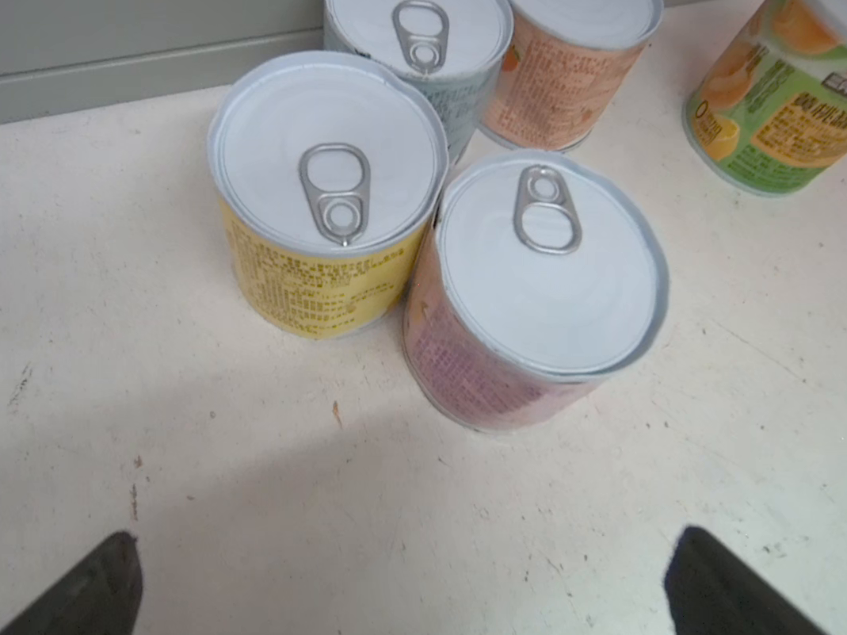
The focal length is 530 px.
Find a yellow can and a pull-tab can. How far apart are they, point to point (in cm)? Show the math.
Yellow can: at (328, 143), depth ~ 16.8 cm
Pull-tab can: at (539, 285), depth ~ 15.9 cm
Offset across the image ~ 7.6 cm
Depth offset = 16.8 - 15.9 = 0.9 cm
Straight-line distance = sqrt(offset across the image**2 + depth offset**2) = sqrt(7.6**2 + 0.9**2) = 7.7 cm
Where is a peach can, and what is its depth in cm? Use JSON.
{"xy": [587, 1], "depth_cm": 22.4}
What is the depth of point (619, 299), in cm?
16.1
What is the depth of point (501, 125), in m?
0.257
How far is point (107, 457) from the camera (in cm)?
17.4
